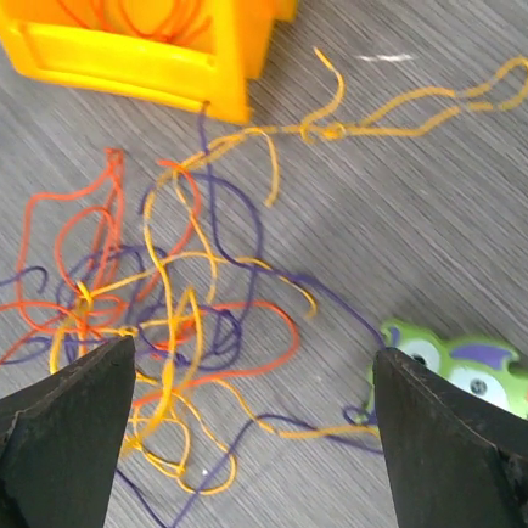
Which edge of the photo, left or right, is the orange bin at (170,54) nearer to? left
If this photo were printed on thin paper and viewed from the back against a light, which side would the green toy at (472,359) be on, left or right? left
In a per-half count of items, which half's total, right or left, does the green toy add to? right
